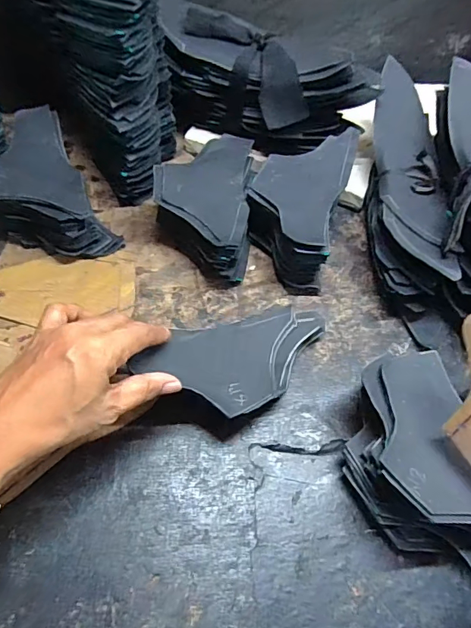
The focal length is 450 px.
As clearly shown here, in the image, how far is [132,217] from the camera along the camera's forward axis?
1.662 feet

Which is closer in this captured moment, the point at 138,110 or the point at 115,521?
the point at 115,521

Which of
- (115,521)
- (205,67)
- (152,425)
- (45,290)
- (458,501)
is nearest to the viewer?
(458,501)

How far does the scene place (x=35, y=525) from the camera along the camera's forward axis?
1.032 ft

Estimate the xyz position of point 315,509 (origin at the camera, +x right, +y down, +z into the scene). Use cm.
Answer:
(6.2, 15.3, 33.8)

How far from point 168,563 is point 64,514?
0.086 m

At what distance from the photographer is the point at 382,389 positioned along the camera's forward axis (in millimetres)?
339

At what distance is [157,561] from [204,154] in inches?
14.98

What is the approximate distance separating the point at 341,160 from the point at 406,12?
0.926 ft

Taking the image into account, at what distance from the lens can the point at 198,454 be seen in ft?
1.172

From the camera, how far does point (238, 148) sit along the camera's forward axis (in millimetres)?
481

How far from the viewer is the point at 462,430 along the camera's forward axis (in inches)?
11.82

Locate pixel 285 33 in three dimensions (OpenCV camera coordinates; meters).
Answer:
(0.063, -0.347, 0.602)

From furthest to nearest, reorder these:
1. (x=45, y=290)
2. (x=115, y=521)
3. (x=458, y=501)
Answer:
(x=45, y=290)
(x=115, y=521)
(x=458, y=501)

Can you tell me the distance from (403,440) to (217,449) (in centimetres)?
14.3

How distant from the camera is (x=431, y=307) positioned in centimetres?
44.0

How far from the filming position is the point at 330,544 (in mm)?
324

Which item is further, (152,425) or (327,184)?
(327,184)

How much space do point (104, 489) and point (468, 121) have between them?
452 millimetres

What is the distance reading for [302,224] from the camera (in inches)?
16.65

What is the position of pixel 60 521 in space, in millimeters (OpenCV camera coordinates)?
(-129, 153, 318)

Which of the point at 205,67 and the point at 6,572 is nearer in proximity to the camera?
the point at 6,572

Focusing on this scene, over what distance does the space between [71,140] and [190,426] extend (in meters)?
0.407
